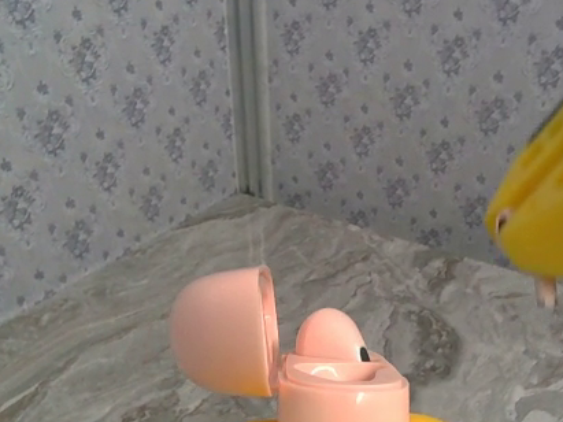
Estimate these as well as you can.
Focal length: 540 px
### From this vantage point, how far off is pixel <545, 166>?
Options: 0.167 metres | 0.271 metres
0.167 metres

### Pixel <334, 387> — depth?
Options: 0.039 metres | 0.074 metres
0.074 metres

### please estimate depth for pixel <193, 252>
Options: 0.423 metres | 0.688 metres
0.688 metres

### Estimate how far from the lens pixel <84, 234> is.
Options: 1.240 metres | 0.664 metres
0.664 metres

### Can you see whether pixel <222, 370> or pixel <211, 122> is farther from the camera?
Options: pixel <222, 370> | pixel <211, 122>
pixel <211, 122>

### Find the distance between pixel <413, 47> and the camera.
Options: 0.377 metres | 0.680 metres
0.680 metres

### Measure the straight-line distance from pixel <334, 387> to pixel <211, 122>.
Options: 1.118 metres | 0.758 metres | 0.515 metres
0.758 metres

